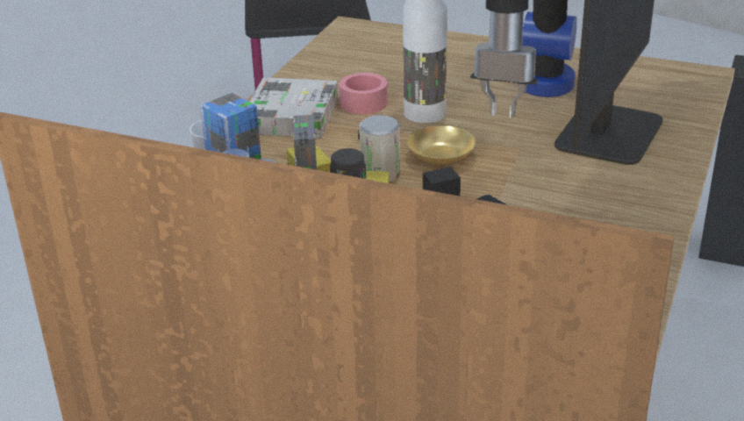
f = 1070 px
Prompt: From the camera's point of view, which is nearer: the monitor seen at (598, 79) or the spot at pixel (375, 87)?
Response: The monitor seen at (598, 79)

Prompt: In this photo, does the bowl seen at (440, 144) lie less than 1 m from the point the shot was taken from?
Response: No

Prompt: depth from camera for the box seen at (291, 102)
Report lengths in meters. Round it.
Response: About 2.2 m

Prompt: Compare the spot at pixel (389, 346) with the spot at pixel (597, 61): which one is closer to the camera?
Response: The spot at pixel (389, 346)

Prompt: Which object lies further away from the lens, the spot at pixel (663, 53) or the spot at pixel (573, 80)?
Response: The spot at pixel (663, 53)

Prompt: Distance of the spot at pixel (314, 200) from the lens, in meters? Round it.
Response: About 1.4 m

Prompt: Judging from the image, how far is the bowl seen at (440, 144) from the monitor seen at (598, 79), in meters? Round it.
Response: About 0.3 m

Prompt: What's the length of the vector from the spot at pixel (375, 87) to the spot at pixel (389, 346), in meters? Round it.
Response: About 0.9 m

